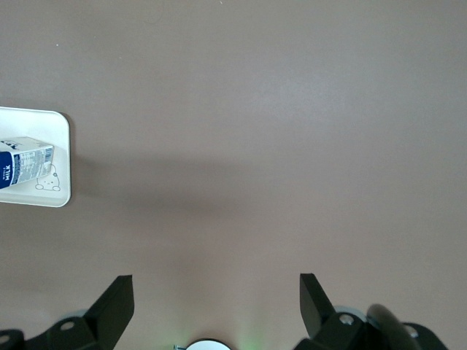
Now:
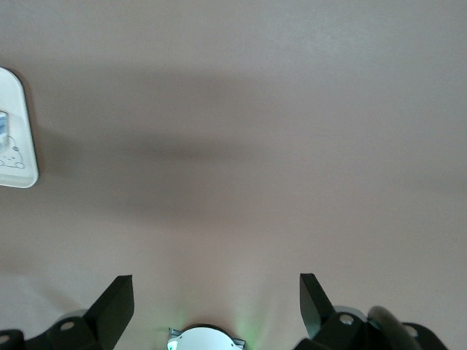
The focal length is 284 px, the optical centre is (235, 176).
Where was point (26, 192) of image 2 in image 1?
[58, 211]
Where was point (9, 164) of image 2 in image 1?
[48, 188]
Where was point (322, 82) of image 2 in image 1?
[295, 114]
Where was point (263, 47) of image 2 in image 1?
[249, 91]
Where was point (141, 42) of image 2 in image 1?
[161, 90]
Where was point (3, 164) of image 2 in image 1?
[42, 188]
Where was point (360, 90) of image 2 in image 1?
[323, 119]
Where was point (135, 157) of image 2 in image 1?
[151, 178]
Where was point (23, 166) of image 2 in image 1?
[59, 189]
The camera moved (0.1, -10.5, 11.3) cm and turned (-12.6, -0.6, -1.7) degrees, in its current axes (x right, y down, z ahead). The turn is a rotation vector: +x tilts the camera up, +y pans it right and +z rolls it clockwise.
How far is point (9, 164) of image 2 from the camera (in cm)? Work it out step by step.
In image 1: (48, 188)
Lens distortion: small
Without the rotation = (48, 188) rotated by (12.6, 0.6, 1.7) degrees = (50, 120)
Shift in y = 120 − 164 = -44 px
Pixels from centre = 120 − 176 = -56 px
Depth = (focal length × move down − pixels from centre × move ahead) / shift = (284 × (-10.5) − (-56) × 11.3) / (-44) = (-2982 − (-632.8)) / (-44) = -2349.2 / (-44) = 53.4 cm
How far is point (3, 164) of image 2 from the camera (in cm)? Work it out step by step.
In image 1: (42, 188)
Lens distortion: small
Without the rotation = (42, 188) rotated by (12.6, 0.6, 1.7) degrees = (44, 119)
Shift in y = 119 − 164 = -45 px
Pixels from centre = 119 − 176 = -57 px
Depth = (focal length × move down − pixels from centre × move ahead) / shift = (284 × (-10.5) − (-57) × 11.3) / (-45) = (-2982 − (-644.1)) / (-45) = -2337.9 / (-45) = 52.0 cm
